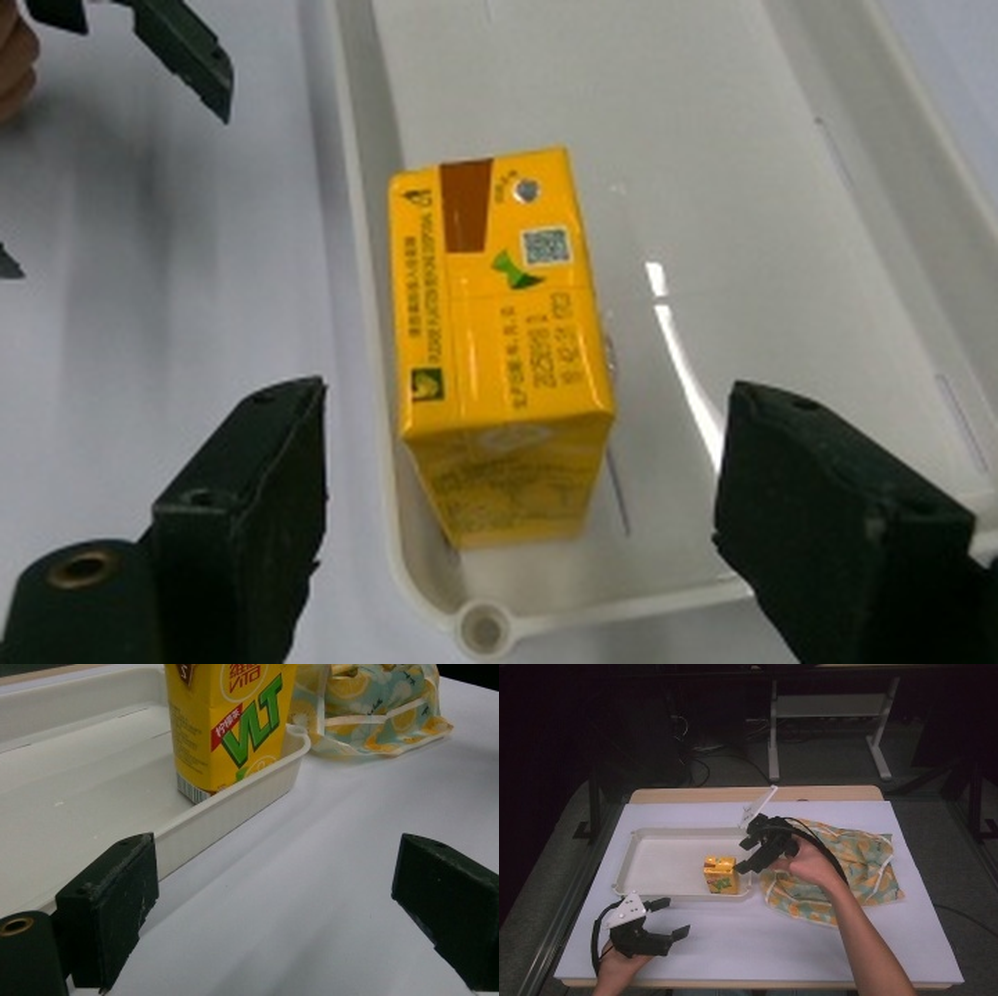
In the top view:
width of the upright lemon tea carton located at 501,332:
4.1 centimeters
